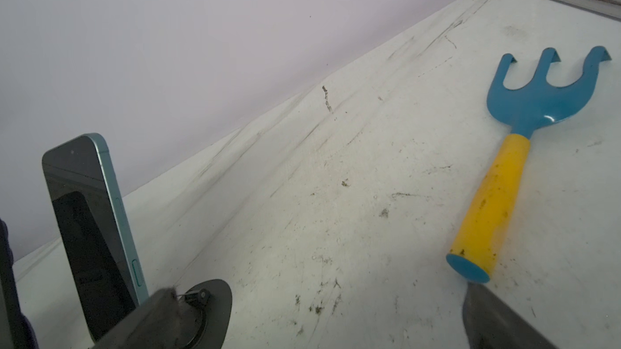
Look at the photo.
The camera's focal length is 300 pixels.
> To pass between the yellow handle seen at [473, 255] and the phone seen at [81, 180] without going around either, which side of the yellow handle seen at [473, 255] should the fingers skim past, right or left?
left
> If you're looking at the yellow handle seen at [473, 255] in the image and want to look at the phone seen at [81, 180] next, which way do you shift your gaze, right or left?
left
